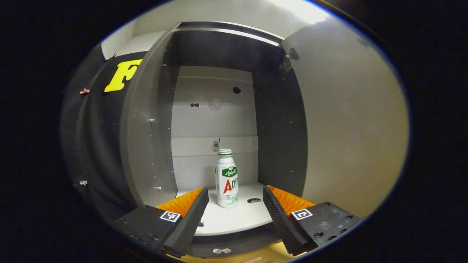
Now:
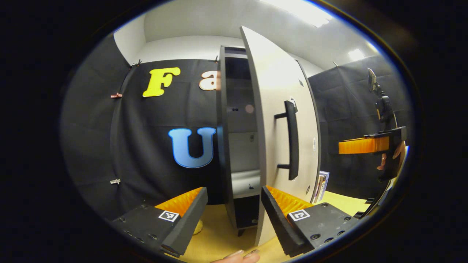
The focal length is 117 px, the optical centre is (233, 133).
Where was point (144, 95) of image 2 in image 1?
[105, 90]
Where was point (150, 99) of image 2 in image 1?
[109, 94]
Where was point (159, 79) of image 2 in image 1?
[123, 71]
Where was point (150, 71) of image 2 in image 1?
[118, 64]
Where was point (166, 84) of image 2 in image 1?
[128, 77]
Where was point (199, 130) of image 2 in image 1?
hidden
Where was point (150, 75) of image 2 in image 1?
[117, 68]
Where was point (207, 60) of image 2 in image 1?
hidden
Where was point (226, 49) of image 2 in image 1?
[183, 23]
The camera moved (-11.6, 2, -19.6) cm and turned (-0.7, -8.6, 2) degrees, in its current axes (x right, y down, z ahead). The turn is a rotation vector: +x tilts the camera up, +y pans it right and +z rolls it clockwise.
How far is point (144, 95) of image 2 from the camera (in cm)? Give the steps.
Same point in image 1: (105, 90)
Lens distortion: too large to triangulate
Estimated depth ~ 66.1 cm
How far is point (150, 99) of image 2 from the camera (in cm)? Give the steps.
Same point in image 1: (109, 94)
Lens distortion: too large to triangulate
Estimated depth ~ 68.1 cm
